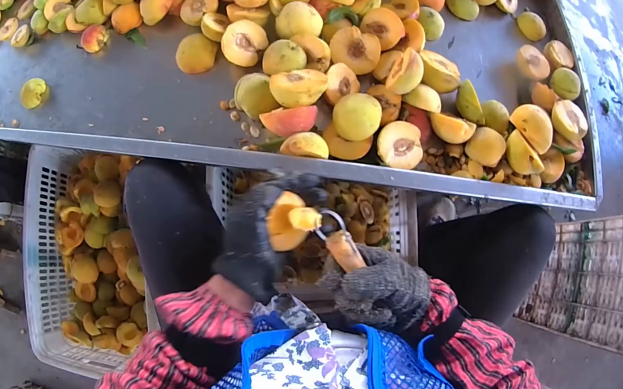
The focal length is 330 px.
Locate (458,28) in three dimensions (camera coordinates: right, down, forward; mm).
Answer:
(259, -282, 472)

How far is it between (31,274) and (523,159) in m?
0.949

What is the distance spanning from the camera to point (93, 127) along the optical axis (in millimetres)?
432

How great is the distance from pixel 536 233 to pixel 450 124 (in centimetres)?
19.8

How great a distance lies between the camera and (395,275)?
300 millimetres

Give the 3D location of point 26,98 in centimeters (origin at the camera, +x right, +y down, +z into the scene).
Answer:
(-52.8, -17.3, 41.2)

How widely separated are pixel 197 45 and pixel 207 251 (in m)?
0.293

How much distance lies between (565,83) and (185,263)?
66.2cm

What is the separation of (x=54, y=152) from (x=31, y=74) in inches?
9.32

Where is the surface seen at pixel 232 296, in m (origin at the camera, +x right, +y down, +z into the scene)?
(-0.076, 0.101, 0.302)

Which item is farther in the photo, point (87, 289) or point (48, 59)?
point (87, 289)

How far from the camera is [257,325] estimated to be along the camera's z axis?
37.4 centimetres

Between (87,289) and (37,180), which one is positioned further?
(87,289)

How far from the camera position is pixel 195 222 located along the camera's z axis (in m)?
0.385

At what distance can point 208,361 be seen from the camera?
308 mm

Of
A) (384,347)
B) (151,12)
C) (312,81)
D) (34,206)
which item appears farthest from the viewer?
(34,206)

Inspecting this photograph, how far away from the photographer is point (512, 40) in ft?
1.591

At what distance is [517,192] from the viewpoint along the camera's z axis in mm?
385

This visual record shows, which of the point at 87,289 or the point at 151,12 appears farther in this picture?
the point at 87,289

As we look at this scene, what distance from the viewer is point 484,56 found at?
1.547 ft

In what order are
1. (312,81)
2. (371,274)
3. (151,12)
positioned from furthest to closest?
1. (151,12)
2. (312,81)
3. (371,274)

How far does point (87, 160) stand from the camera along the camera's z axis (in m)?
0.628

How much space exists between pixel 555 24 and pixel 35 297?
128.3 centimetres
